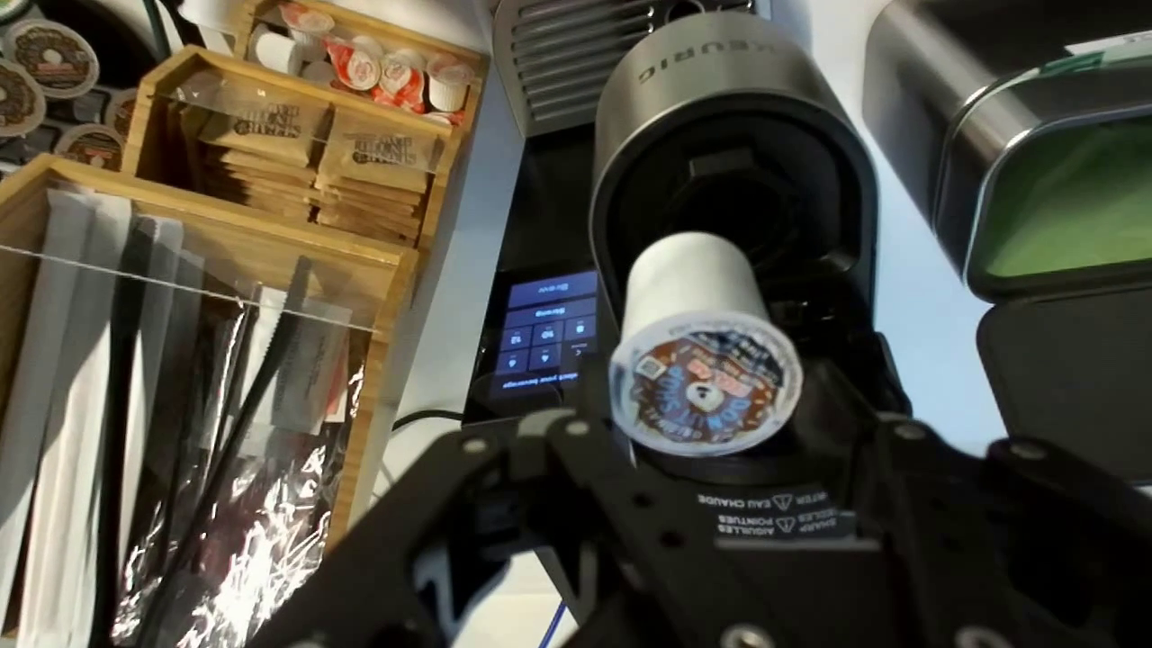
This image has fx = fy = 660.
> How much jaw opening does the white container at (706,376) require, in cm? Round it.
4 centimeters
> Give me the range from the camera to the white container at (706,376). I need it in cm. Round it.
16 centimeters
